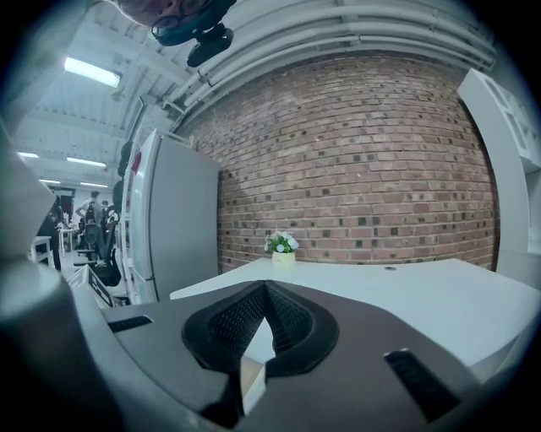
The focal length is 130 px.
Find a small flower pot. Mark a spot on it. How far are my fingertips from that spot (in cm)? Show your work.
Where the fingertips would meet: pixel (262, 276), depth: about 10.7 cm
Small flower pot: pixel (281, 260), depth: about 62.0 cm
Ahead = object depth - fingertip depth = 62.0 - 10.7 = 51.3 cm
Right of the fingertips: about 6.0 cm
Down from the fingertips: about 16.8 cm
Distance = sqrt(ahead^2 + right^2 + down^2) = sqrt(51.3^2 + 6.0^2 + 16.8^2) = 54.3 cm
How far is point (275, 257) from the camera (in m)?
0.644
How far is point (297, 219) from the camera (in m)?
0.733
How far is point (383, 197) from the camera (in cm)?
53.4
